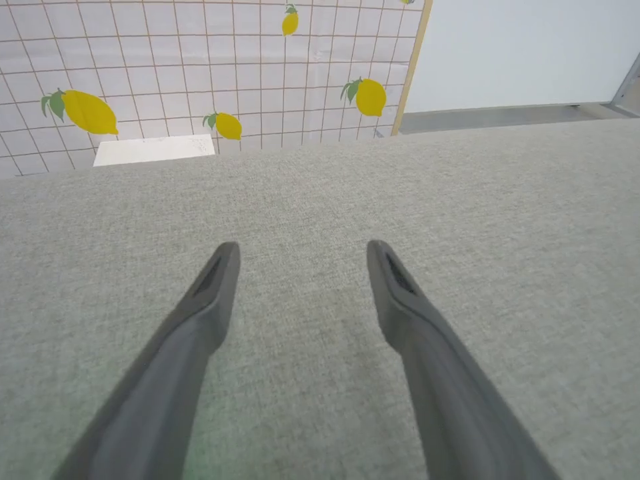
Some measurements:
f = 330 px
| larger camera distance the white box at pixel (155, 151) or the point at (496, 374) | white box at pixel (155, 151) |
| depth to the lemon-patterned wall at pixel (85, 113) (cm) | 52.7 |
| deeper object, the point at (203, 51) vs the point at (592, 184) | point at (203, 51) |
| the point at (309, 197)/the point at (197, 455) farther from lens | point at (309, 197) |
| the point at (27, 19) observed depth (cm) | 41.4 |
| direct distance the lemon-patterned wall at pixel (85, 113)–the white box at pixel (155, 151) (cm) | 13.3 |
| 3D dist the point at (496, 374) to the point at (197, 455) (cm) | 9.2 |
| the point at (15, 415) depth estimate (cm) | 8.2 |
